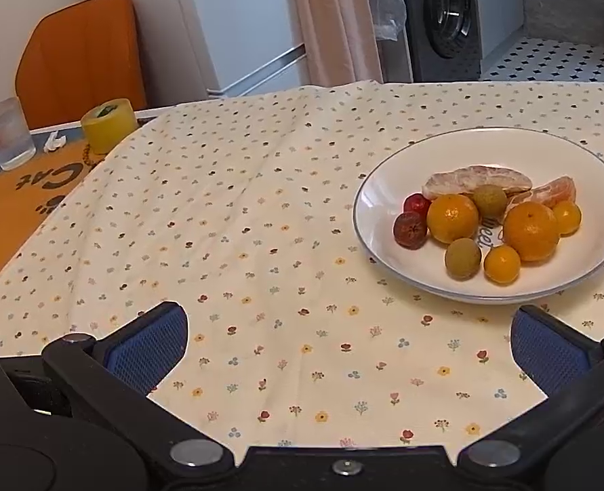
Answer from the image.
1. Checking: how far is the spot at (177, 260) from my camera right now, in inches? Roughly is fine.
18 in.
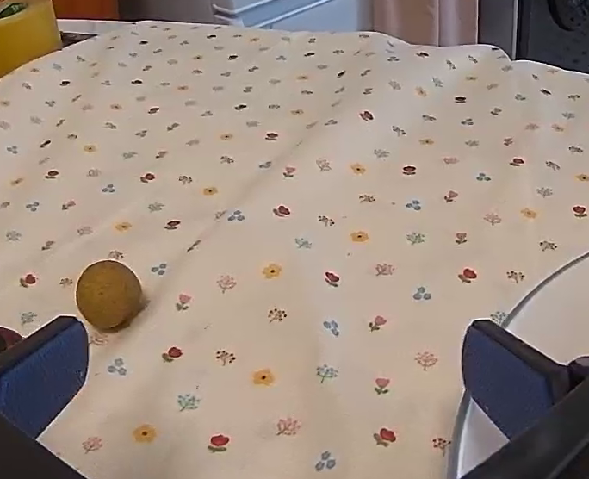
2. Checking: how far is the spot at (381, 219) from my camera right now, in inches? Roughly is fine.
12 in.
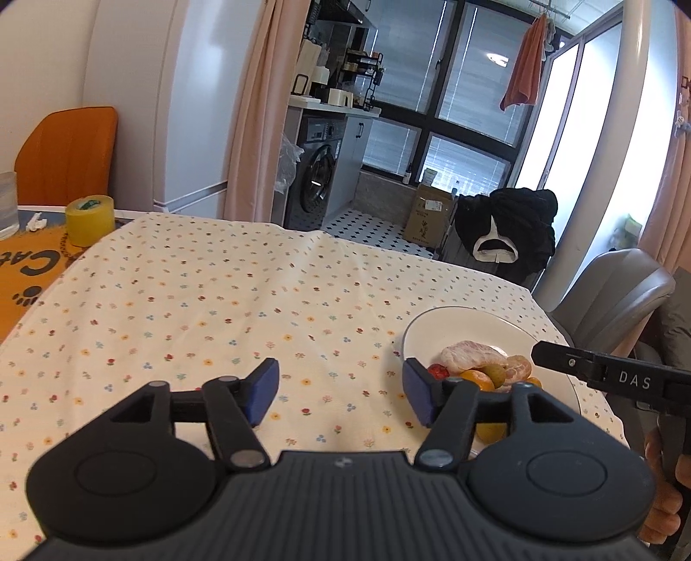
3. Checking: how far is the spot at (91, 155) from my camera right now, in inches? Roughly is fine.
26 in.
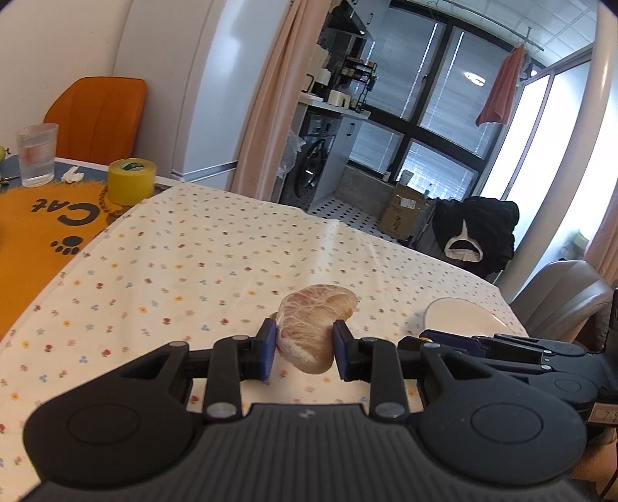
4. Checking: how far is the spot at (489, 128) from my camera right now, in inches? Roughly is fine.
82 in.
